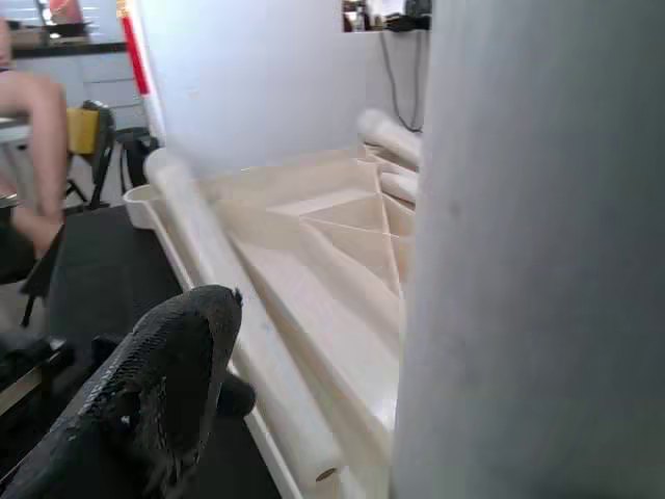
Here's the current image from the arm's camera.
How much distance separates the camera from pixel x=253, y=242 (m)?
0.389 m.
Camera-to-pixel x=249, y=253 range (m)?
0.370 m.
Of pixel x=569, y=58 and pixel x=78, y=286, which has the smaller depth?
Pixel x=569, y=58.
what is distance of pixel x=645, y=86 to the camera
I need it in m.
0.054 m.
